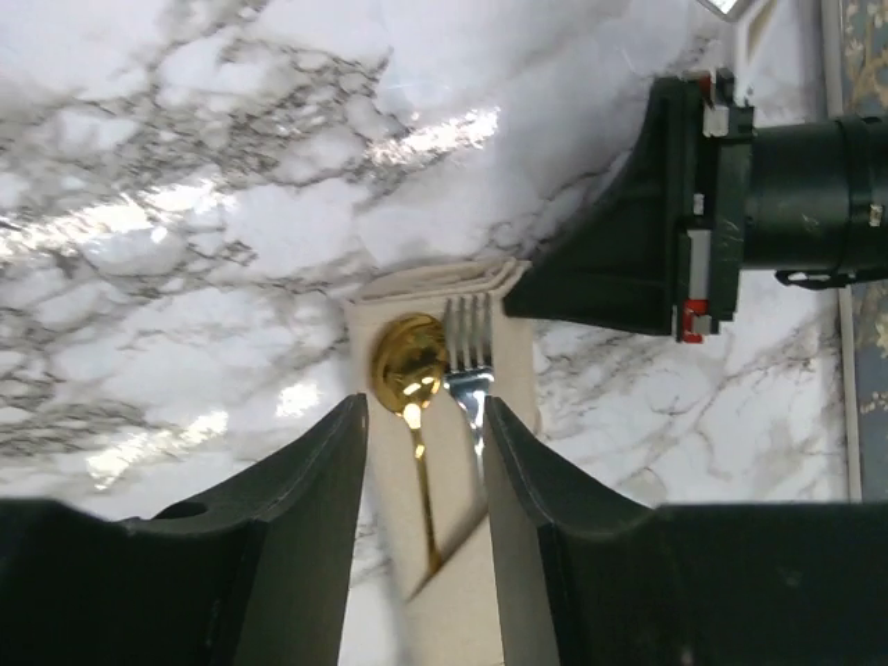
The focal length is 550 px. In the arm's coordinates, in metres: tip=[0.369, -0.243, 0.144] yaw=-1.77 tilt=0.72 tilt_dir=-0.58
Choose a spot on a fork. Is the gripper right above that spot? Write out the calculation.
Fork: pixel (466, 315)
Going straight down, the gripper lands at: (360, 330)
Offset right in the image ~ 0.051 m
Offset up in the image ~ 0.003 m
Image right, in the arm's axes = (cos(yaw), sin(yaw)) = (cos(-1.77), sin(-1.77)) = (-0.198, -0.980)
Image up, in the arm's axes = (-sin(yaw), cos(yaw)) = (0.980, -0.198)
Move = offset right * image right + offset up * image up = 0.051 * (-0.198, -0.980) + 0.003 * (0.980, -0.198) = (-0.007, -0.051) m
New position = tip + move = (0.369, -0.243) + (-0.007, -0.051) = (0.362, -0.294) m
Length of the move = sqrt((-0.007)**2 + (-0.051)**2) = 0.051 m
Lined up (within 0.02 m)? 0.051 >= 0.02, so no
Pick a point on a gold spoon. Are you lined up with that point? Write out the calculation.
Gold spoon: pixel (408, 364)
Going straight down, the gripper lands at: (360, 330)
Offset right in the image ~ 0.020 m
Offset up in the image ~ -0.016 m
Image right, in the arm's axes = (cos(yaw), sin(yaw)) = (cos(-1.77), sin(-1.77)) = (-0.198, -0.980)
Image up, in the arm's axes = (-sin(yaw), cos(yaw)) = (0.980, -0.198)
Move = offset right * image right + offset up * image up = 0.020 * (-0.198, -0.980) + (-0.016) * (0.980, -0.198) = (-0.020, -0.016) m
New position = tip + move = (0.369, -0.243) + (-0.020, -0.016) = (0.349, -0.259) m
Length of the move = sqrt((-0.020)**2 + (-0.016)**2) = 0.026 m
Lined up (within 0.02 m)? 0.026 >= 0.02, so no
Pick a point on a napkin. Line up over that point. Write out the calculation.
Napkin: pixel (451, 607)
Going straight down, the gripper lands at: (360, 330)
Offset right in the image ~ 0.040 m
Offset up in the image ~ -0.154 m
Image right, in the arm's axes = (cos(yaw), sin(yaw)) = (cos(-1.77), sin(-1.77)) = (-0.198, -0.980)
Image up, in the arm's axes = (-sin(yaw), cos(yaw)) = (0.980, -0.198)
Move = offset right * image right + offset up * image up = 0.040 * (-0.198, -0.980) + (-0.154) * (0.980, -0.198) = (-0.159, -0.009) m
New position = tip + move = (0.369, -0.243) + (-0.159, -0.009) = (0.210, -0.252) m
Length of the move = sqrt((-0.159)**2 + (-0.009)**2) = 0.159 m
Lined up before the move (within 0.02 m)? 0.159 >= 0.02, so no
